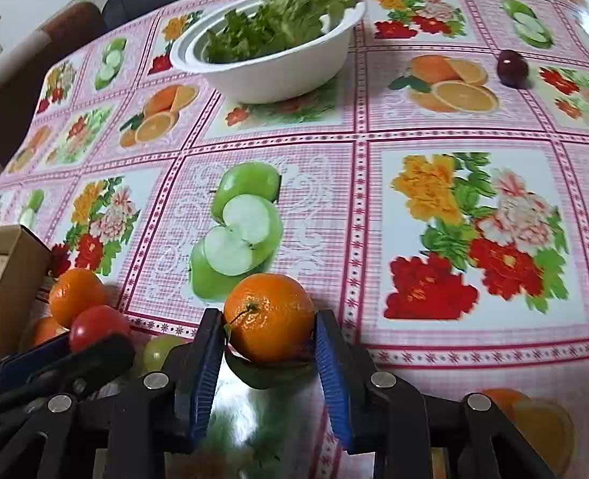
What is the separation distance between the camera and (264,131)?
0.683 ft

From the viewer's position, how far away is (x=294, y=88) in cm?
20.2

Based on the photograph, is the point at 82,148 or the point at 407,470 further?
the point at 82,148

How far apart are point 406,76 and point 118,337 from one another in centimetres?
24.3

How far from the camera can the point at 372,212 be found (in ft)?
0.512

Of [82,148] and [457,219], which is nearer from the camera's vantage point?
[457,219]

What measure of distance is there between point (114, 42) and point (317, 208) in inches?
15.61

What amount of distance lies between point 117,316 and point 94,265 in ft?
0.216

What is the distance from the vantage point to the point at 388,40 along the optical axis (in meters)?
0.244

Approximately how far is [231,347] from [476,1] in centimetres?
37.7

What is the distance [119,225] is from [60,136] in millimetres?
239

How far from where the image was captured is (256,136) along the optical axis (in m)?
0.208

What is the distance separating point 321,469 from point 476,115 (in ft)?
0.670

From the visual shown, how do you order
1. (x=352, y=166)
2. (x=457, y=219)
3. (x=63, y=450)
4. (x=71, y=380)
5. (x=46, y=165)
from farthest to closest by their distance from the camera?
(x=46, y=165), (x=352, y=166), (x=457, y=219), (x=71, y=380), (x=63, y=450)

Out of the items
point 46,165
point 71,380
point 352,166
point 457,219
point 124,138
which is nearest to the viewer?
point 71,380

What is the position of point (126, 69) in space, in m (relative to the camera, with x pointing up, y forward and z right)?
(0.207, 0.323, -0.200)

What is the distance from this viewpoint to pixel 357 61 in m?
0.235

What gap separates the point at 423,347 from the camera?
11.7cm

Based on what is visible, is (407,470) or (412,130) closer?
(407,470)

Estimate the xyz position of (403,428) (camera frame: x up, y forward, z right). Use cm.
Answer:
(-4.0, 6.0, 2.4)

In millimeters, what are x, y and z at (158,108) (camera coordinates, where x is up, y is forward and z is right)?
(124, 275, -126)

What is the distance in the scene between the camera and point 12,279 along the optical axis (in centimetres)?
16.3

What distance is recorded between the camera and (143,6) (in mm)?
1070
